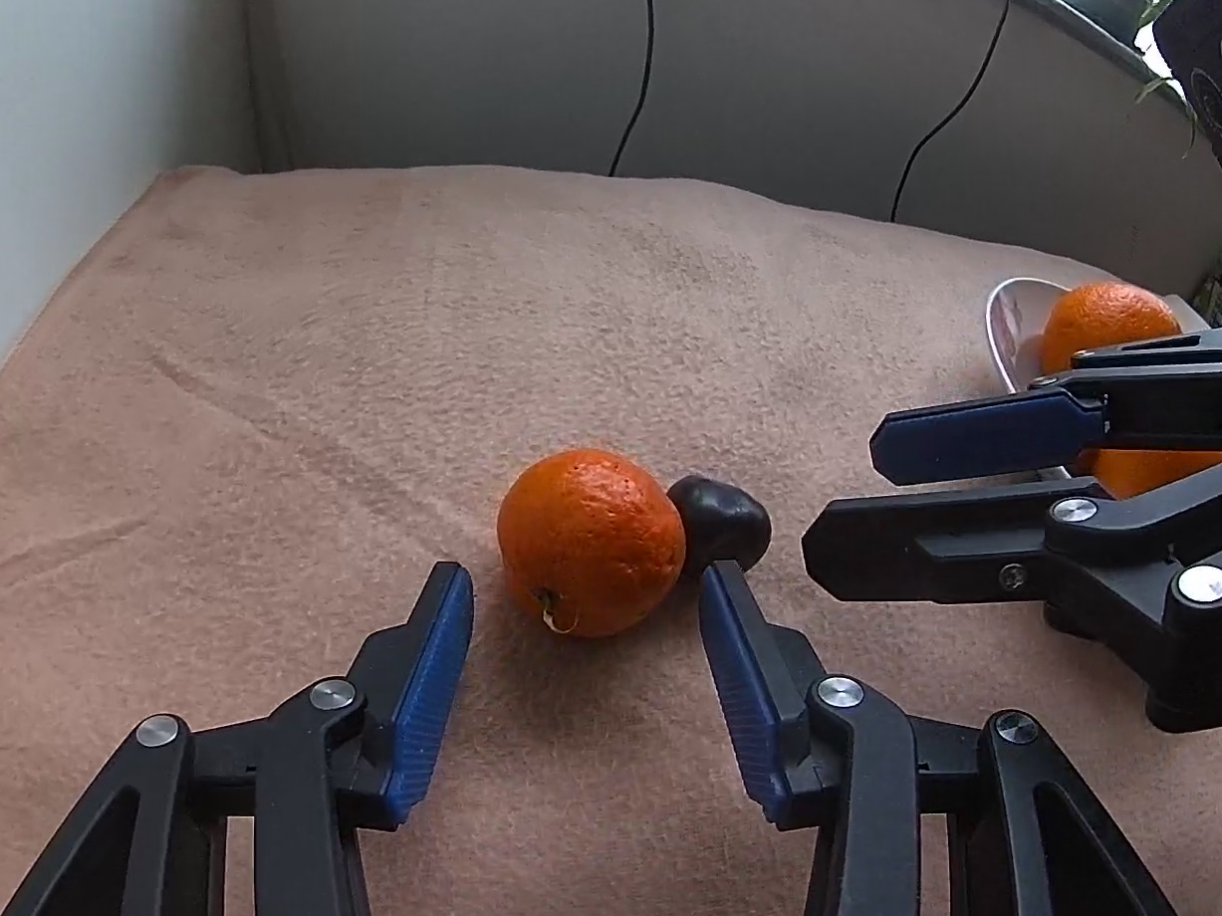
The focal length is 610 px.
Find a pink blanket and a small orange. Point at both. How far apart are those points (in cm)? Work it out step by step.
Pink blanket: pixel (286, 392), depth: about 16.7 cm
Small orange: pixel (590, 532), depth: about 11.4 cm
Difference in the image plane: about 9.4 cm
Depth difference = 16.7 - 11.4 = 5.3 cm
Distance = sqrt(difference in the image plane^2 + depth difference^2) = sqrt(9.4^2 + 5.3^2) = 10.8 cm
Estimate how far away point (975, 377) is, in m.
0.216
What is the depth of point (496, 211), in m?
0.243
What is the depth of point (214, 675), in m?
0.109
